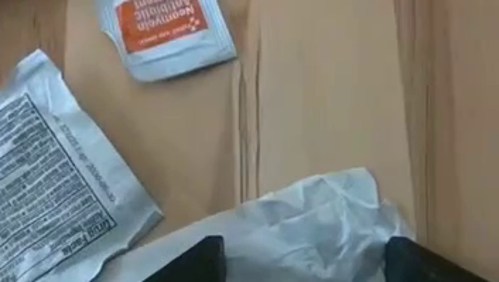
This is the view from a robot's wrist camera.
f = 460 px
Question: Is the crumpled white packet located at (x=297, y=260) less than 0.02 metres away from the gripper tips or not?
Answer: yes

